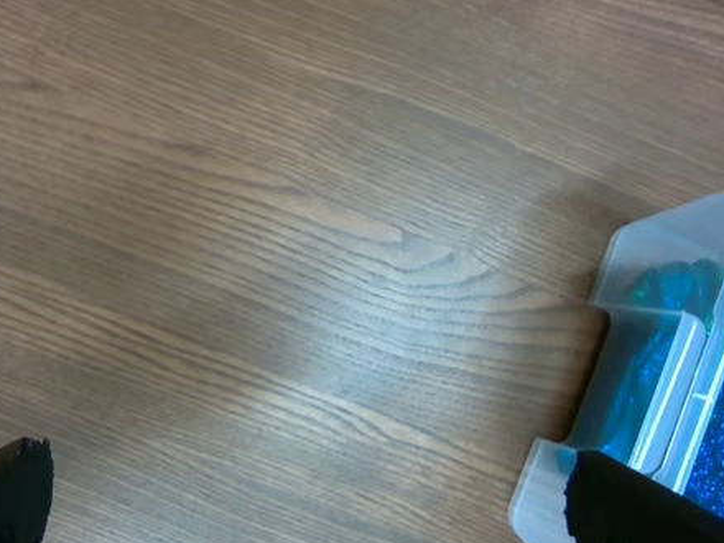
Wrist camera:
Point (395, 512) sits 36.5cm from the camera.
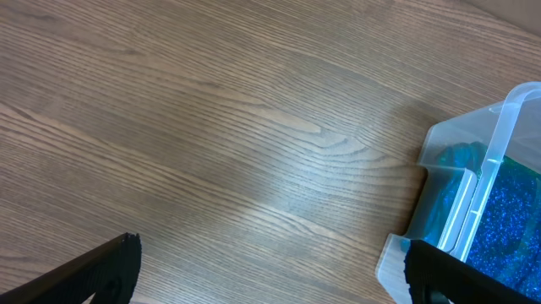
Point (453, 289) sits 7.0cm from the camera.
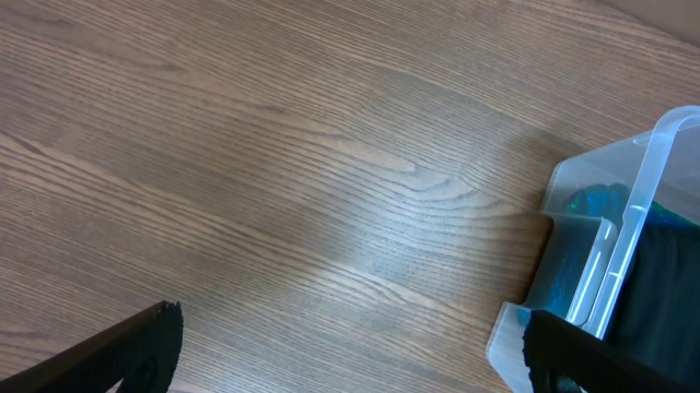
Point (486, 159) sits 37.9cm from the camera.
